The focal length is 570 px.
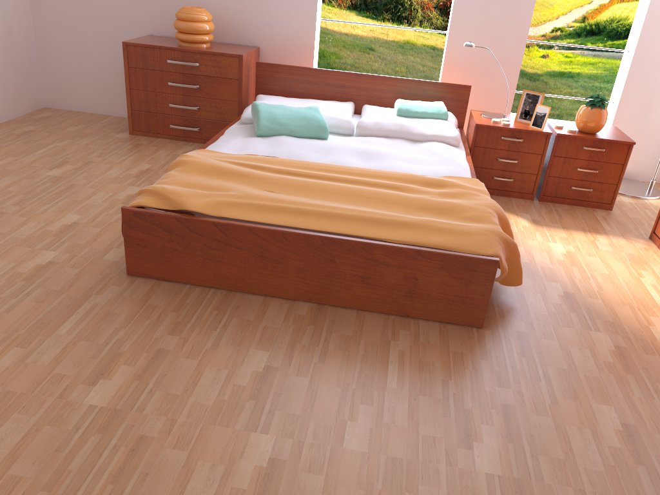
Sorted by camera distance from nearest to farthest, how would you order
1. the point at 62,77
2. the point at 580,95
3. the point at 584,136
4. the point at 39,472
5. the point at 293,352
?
1. the point at 39,472
2. the point at 293,352
3. the point at 584,136
4. the point at 62,77
5. the point at 580,95

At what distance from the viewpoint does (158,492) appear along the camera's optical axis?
4.62 feet

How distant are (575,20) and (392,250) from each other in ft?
14.5

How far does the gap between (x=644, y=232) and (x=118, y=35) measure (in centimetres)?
370

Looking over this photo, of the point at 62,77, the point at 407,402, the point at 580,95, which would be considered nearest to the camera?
the point at 407,402

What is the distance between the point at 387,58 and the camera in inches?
233

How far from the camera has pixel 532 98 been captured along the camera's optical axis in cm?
338

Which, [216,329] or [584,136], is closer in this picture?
[216,329]

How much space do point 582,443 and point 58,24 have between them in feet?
14.0

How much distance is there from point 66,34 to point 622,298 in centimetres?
403

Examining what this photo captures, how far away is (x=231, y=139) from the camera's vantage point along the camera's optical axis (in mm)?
3022

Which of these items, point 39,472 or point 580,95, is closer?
point 39,472

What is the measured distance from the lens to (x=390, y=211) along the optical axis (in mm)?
2304

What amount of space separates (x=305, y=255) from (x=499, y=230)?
760mm

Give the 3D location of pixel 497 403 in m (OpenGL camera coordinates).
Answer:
(0.53, -0.49, -1.81)

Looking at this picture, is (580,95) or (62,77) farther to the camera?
(580,95)

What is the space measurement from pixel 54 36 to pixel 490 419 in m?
4.08

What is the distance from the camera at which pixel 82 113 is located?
4.39 metres

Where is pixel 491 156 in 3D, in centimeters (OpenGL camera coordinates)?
(97, 54, -342)

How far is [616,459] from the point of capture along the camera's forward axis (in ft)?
5.37

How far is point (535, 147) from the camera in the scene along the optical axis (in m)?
3.36

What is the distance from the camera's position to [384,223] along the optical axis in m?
2.19

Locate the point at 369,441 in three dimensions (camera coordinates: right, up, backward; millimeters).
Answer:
(112, -550, -1617)
